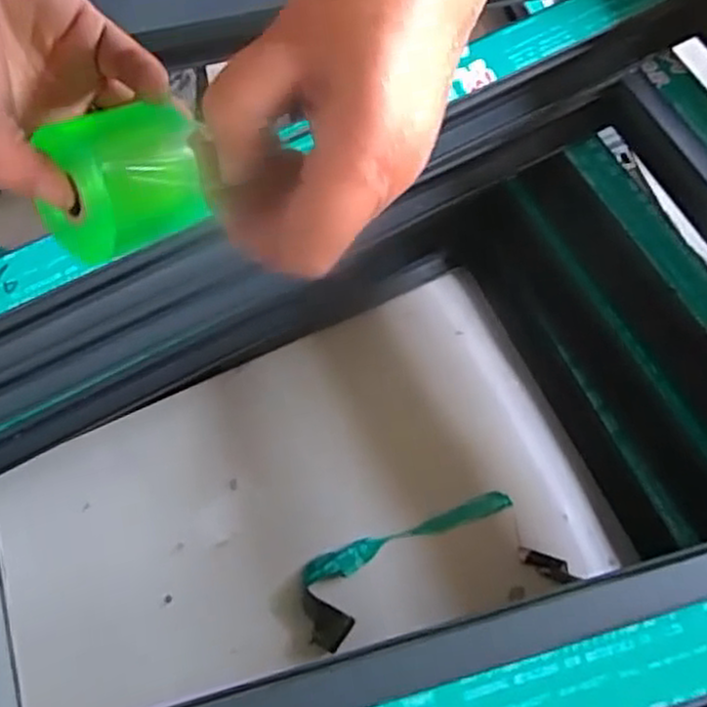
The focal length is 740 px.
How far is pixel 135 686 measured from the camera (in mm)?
814

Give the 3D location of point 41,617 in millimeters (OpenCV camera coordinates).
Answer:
(-350, 289, 835)

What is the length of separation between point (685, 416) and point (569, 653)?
399 mm

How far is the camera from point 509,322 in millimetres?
887

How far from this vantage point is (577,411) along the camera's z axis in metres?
0.84

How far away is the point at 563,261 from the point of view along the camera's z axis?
0.80 meters

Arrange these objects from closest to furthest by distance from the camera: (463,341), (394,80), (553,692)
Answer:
(394,80), (553,692), (463,341)

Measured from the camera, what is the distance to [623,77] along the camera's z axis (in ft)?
2.35

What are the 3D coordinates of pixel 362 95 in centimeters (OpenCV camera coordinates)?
(0.2, -7.8, 21.3)

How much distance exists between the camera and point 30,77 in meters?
0.31

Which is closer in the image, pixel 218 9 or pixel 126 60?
pixel 126 60

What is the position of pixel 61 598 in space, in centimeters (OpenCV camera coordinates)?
(-33.2, 27.0, 84.4)

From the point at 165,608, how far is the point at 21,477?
229 mm

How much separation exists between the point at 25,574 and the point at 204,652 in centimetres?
22.2

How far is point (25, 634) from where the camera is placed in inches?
32.56

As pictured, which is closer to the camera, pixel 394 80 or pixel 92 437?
pixel 394 80

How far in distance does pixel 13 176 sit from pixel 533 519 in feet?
2.52

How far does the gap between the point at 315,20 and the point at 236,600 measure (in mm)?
738

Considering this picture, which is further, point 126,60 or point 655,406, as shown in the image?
point 655,406

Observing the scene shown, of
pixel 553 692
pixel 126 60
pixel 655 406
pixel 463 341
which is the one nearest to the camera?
pixel 126 60

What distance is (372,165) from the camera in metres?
0.22

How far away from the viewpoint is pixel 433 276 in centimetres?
97.9

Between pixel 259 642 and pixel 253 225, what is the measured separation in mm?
683
